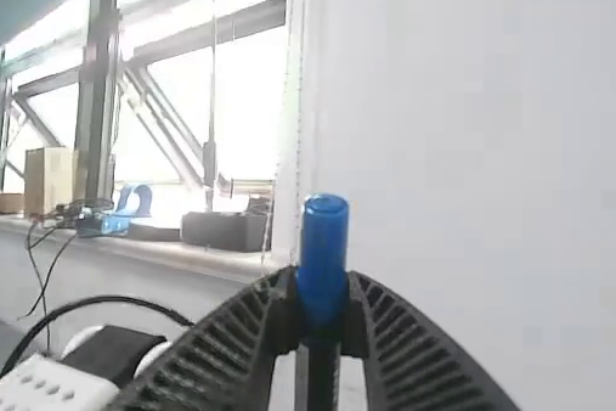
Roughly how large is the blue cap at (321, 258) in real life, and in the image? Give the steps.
Physical size ≈ 2.9 cm
Opposite edges: (319, 325), (324, 195)
Size in the image = √((324 - 319)² + (325 - 195)²) = 130 px
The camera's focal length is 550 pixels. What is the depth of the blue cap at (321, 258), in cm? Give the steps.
Depth = focal length × physical size / size in the image = 550 × 2.9 / 130 = 12.3 cm
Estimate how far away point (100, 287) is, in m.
1.050
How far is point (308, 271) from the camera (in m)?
0.120
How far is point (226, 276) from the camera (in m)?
0.761
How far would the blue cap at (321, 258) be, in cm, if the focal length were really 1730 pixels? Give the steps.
Depth = focal length × physical size / size in the image = 1730 × 2.9 / 130 = 38.6 cm
